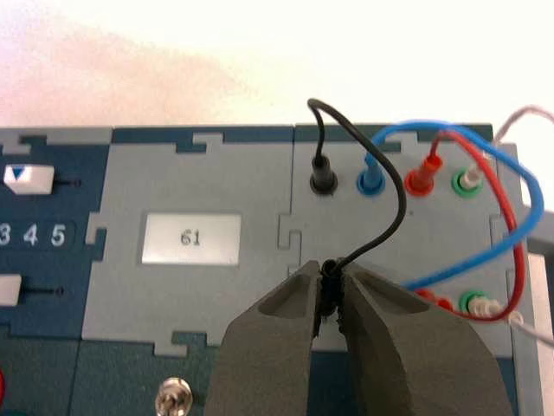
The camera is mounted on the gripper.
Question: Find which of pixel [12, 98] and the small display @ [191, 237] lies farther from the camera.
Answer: pixel [12, 98]

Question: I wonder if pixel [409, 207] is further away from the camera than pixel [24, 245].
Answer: no

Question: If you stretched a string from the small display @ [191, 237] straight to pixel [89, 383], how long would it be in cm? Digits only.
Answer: 8.3

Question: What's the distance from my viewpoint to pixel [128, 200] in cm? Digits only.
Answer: 20.1

